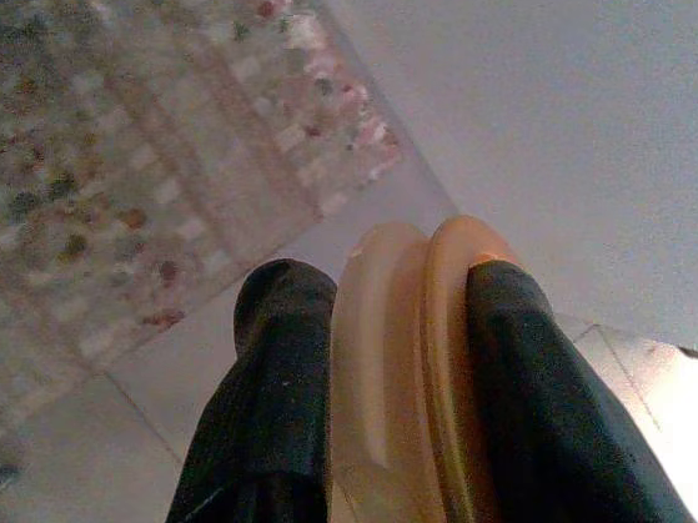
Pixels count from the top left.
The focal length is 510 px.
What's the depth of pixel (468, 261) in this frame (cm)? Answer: 8.5 cm.
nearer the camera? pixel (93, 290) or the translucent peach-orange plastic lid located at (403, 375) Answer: The translucent peach-orange plastic lid located at (403, 375).
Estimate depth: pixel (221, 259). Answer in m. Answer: 0.673 m.
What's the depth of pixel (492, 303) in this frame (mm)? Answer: 69 mm.
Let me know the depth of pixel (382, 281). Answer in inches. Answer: 3.1 in.
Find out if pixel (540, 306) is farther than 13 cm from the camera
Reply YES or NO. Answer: NO.
